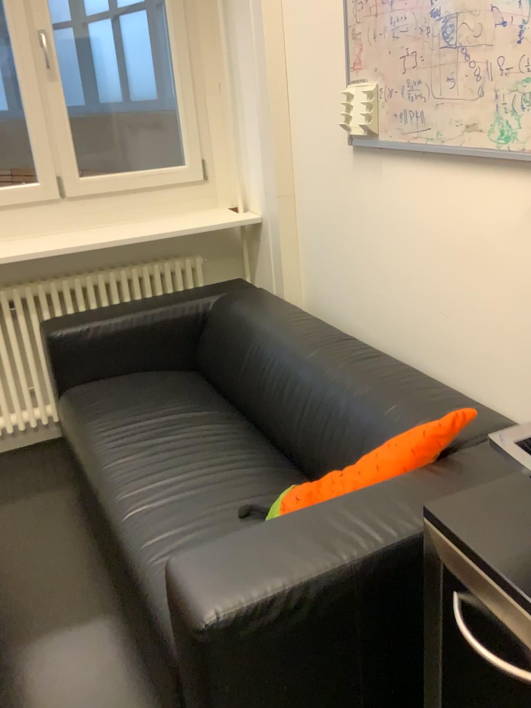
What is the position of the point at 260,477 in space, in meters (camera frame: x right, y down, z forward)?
(-0.01, 0.34, 1.83)

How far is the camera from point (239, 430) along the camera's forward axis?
211 cm

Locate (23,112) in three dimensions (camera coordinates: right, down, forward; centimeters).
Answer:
(-95, -95, 259)

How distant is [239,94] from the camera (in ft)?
8.74

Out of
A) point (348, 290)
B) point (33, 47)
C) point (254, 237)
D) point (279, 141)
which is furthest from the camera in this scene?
point (254, 237)

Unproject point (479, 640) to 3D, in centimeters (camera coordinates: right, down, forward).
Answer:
(25, 33, 79)

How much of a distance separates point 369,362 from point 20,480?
1.58 m

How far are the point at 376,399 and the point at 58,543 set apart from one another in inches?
49.6

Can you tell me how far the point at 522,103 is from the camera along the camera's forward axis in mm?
1265

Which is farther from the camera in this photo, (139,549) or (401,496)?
(139,549)

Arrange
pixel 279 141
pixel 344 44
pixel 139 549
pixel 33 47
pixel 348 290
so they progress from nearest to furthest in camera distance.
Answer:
pixel 139 549 → pixel 344 44 → pixel 348 290 → pixel 279 141 → pixel 33 47

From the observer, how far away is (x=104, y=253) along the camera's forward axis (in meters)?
2.69

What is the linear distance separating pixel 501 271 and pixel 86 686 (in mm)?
1453

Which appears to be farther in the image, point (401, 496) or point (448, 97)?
point (448, 97)

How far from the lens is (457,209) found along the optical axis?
156 cm

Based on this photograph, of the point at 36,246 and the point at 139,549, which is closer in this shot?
the point at 139,549

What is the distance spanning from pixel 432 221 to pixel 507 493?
3.18 feet

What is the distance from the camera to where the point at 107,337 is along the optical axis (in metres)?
2.46

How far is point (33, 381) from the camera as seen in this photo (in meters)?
2.72

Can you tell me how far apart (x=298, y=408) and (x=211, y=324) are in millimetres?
776

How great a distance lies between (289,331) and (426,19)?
103cm

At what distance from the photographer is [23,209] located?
2.70 m

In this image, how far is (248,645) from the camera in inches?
44.2
